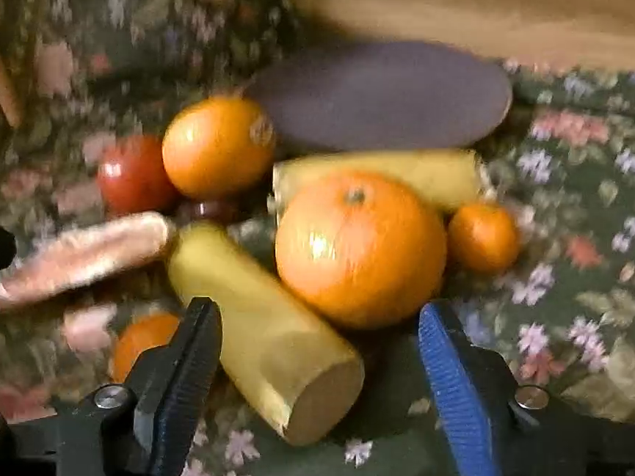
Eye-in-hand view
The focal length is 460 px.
With the gripper opened to 0.029 m, will the big orange located at (x=218, y=146) fit between the fingers? (Y/N) -> N
Order the red tomato-like fruit located at (x=132, y=179) and the dark purple plate by distance to the camera: which is closest? -> the red tomato-like fruit
